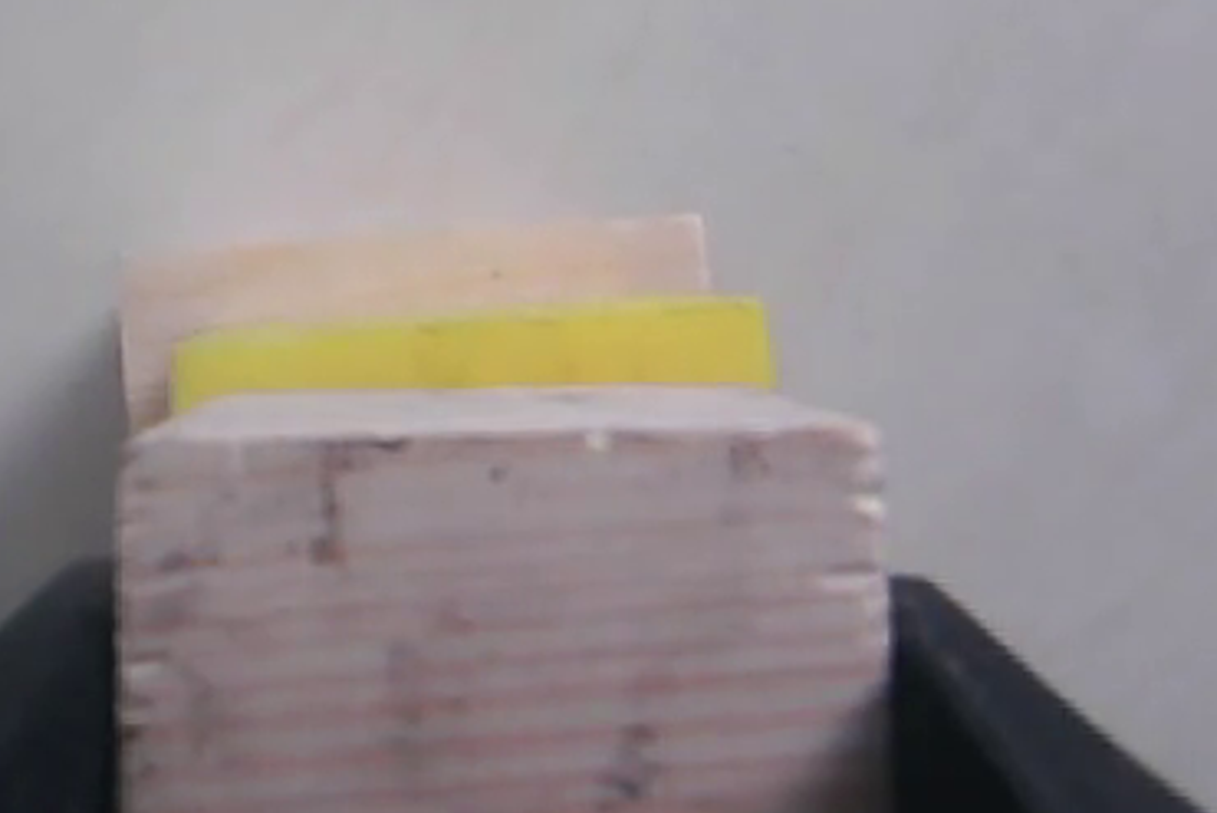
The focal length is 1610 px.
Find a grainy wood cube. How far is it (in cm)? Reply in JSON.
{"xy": [501, 689], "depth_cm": 10.1}
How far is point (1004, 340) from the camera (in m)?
0.31
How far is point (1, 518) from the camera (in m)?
0.29
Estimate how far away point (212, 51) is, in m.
0.29
